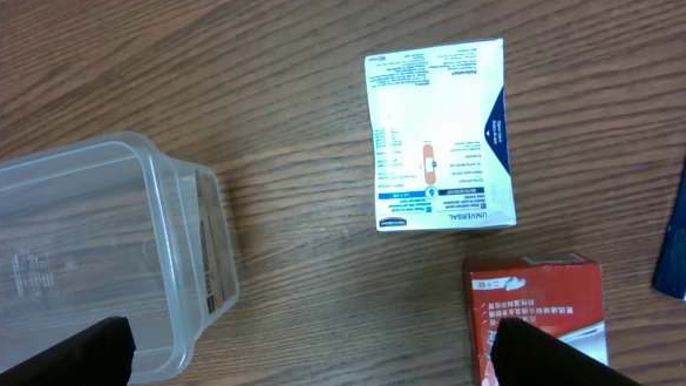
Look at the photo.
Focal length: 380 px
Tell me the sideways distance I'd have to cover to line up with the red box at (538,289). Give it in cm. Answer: 13.5 to the right
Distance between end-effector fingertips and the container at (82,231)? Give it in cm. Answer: 30.0
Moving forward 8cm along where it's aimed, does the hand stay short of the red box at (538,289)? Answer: yes
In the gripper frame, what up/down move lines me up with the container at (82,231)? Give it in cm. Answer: 8.8 down
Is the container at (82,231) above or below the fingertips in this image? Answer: above
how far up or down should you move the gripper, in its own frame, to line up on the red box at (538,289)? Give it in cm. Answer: 6.8 down
